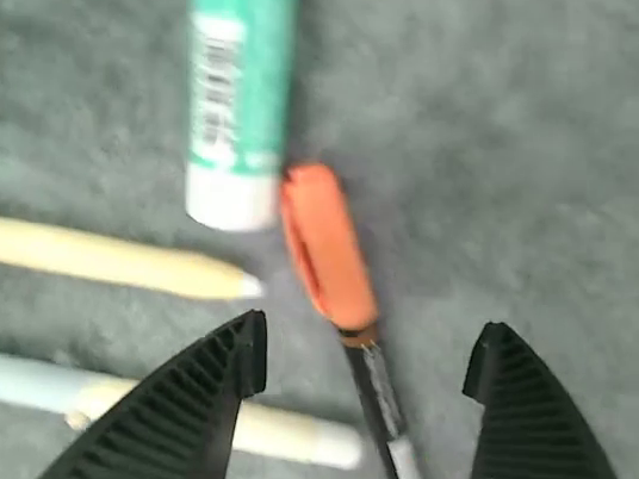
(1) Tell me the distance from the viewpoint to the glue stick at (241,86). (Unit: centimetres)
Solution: approximately 10.9 centimetres
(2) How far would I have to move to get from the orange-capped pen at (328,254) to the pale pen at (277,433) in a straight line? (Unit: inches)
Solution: approximately 2.2 inches
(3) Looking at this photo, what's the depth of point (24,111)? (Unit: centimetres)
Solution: approximately 12.8 centimetres
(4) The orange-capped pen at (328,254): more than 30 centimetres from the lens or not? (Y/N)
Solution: N
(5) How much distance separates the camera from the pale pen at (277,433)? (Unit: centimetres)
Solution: approximately 15.1 centimetres
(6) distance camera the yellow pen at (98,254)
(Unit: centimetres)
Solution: approximately 13.1 centimetres
